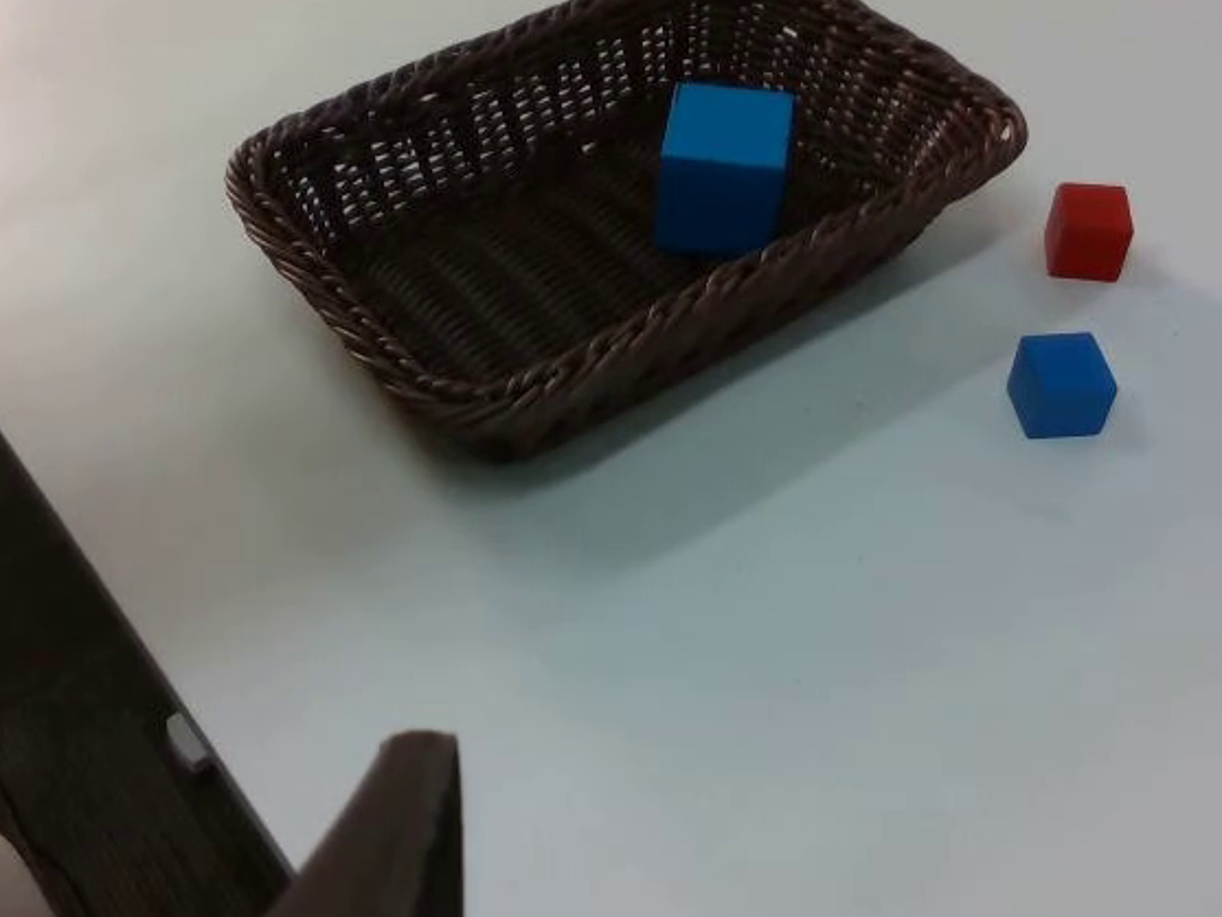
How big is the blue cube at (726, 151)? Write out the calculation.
True size ~ 6.8 cm
Endpoints: (716, 252), (733, 88)
Size in the image = sqrt((733 - 716)**2 + (252 - 88)**2) = 165 px
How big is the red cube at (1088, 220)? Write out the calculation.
True size ~ 3.9 cm
Endpoints: (1084, 277), (1092, 185)
Size in the image = sqrt((1092 - 1084)**2 + (277 - 185)**2) = 92 px
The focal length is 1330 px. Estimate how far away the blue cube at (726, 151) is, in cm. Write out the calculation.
Distance = focal length * true size / size in the image = 1330 * 6.8 / 165 = 54.8 cm
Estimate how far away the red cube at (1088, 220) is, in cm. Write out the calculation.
Distance = focal length * true size / size in the image = 1330 * 3.9 / 92 = 56.4 cm
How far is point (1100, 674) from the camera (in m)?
0.45
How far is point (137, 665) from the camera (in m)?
1.38
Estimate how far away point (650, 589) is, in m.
0.47
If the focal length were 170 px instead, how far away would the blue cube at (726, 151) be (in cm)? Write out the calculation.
Distance = focal length * true size / size in the image = 170 * 6.8 / 165 = 7.0 cm
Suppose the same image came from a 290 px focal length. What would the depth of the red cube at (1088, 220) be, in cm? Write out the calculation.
Distance = focal length * true size / size in the image = 290 * 3.9 / 92 = 12.3 cm
